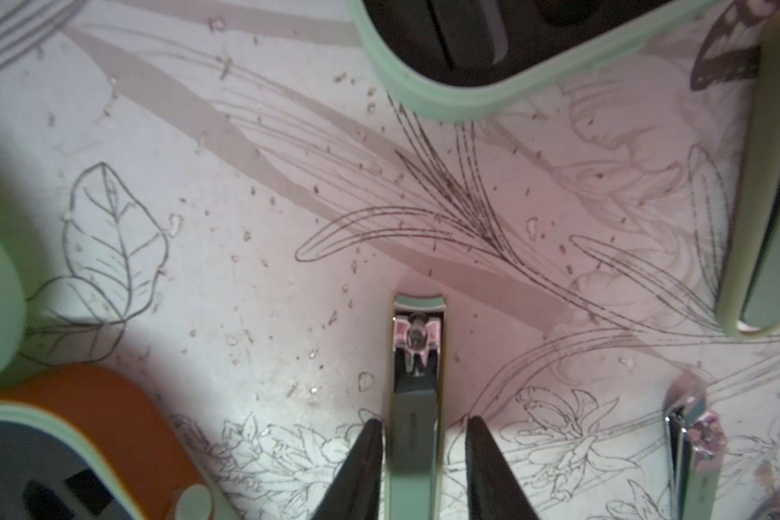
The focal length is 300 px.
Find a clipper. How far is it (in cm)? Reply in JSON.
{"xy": [417, 410], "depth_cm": 9.2}
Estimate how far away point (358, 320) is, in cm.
9.5
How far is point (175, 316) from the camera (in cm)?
9.3
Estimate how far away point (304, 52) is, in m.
0.080
